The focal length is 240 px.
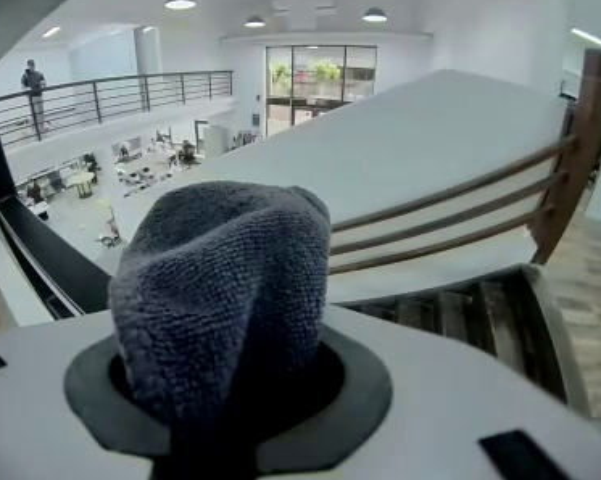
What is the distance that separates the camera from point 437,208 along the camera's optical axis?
4.825ft

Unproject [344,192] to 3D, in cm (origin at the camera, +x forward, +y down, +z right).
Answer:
(164.8, -31.0, 29.8)

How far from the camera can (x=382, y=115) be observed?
131.1cm

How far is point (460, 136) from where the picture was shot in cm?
124.8

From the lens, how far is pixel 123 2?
8.296ft

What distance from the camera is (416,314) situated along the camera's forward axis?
1681 mm

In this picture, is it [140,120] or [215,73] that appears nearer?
[140,120]

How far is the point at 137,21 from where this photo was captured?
3.29 m

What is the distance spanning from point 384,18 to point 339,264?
5.38m

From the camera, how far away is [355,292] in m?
1.92

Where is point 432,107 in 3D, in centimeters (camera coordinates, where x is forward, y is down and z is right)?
(120.7, -68.7, 77.8)

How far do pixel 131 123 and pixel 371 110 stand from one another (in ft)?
16.30

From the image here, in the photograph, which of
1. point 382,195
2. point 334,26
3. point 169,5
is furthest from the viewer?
point 334,26

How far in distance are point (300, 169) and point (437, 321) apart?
1327mm

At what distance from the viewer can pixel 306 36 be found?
5.47 meters

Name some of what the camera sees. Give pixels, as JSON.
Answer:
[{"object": "handrail", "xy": [567, 186]}, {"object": "grey terry cloth", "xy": [216, 289]}]

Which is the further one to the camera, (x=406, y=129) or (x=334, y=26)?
(x=334, y=26)

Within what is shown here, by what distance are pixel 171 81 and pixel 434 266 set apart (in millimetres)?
6576
